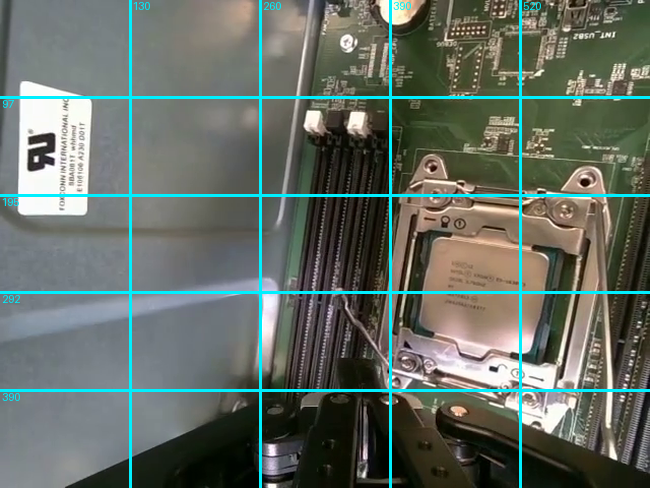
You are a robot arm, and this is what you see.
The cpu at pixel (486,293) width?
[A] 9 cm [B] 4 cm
B
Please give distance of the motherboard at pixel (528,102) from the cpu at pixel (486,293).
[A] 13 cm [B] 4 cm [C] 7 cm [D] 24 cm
C
